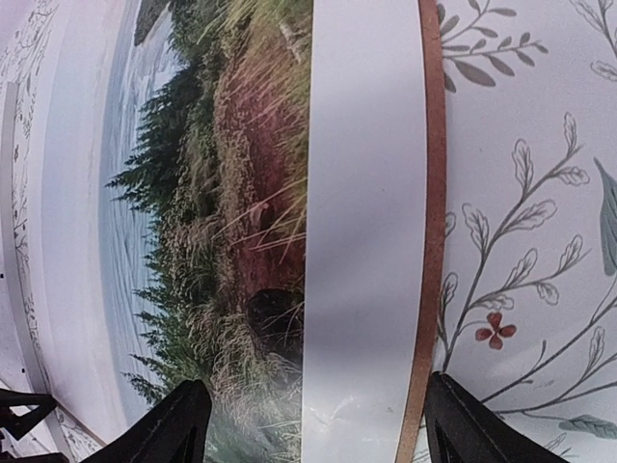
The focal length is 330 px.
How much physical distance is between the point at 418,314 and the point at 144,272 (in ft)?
0.40

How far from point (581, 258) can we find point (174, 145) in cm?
15.5

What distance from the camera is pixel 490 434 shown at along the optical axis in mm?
56

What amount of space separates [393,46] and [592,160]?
0.07 m

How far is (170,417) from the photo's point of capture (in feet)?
0.23

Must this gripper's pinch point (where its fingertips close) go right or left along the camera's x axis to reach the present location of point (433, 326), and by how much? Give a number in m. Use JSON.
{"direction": "right", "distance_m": 0.036}

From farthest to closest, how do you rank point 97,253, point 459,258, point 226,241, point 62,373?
point 62,373
point 97,253
point 226,241
point 459,258

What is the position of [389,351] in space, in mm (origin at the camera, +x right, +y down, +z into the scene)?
(25, 39, 99)

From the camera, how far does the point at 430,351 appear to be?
3.69 inches

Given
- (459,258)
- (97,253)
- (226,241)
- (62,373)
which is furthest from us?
(62,373)

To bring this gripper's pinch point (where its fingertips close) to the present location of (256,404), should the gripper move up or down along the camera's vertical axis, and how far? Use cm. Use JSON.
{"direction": "down", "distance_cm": 1.9}

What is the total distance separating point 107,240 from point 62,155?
0.281ft

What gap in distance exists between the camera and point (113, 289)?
15.3 cm

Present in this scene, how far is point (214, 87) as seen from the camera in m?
0.12

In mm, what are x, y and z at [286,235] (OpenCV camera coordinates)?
(-8, 2, 110)

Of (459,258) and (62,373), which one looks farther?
(62,373)

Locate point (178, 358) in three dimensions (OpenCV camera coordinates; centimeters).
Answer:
(-6.1, 5.9, 13.6)

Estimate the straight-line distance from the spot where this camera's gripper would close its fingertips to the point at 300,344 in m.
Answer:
0.02

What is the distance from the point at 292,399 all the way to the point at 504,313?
8.1 centimetres

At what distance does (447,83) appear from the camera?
8.7cm

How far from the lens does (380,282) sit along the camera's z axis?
9.9 cm

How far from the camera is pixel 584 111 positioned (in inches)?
2.79

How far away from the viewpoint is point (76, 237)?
0.17m

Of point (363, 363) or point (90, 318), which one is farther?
point (90, 318)

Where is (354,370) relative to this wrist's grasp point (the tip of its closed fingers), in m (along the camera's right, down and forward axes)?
(0.013, -0.005, 0.010)

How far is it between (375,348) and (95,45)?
0.23 metres

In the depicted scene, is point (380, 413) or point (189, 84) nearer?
point (380, 413)
